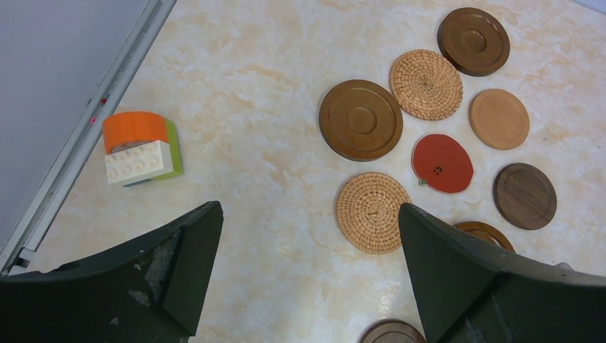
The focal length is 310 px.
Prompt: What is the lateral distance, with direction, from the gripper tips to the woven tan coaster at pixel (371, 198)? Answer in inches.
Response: 3.0 in to the right

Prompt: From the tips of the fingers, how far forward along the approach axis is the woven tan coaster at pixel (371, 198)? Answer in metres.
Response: Roughly 0.137 m

